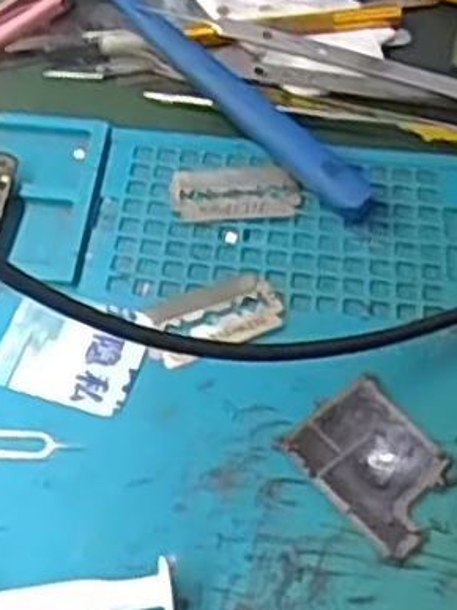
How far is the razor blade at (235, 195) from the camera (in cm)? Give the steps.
Edge pixels: (170, 200), (301, 191)
Actual span ≈ 4.3 cm
Apparent span = √((301 - 170)² + (200 - 191)²) = 131 px
Focal length ≈ 1020 px
Distance = focal length × actual span / apparent span = 1020 × 4.3 / 131 = 33.5 cm
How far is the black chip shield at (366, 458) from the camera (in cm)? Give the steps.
Edge pixels: (299, 425), (420, 549)
Actual span ≈ 4.6 cm
Apparent span = √((420 - 299)² + (549 - 425)²) = 173 px
Distance = focal length × actual span / apparent span = 1020 × 4.6 / 173 = 27.1 cm
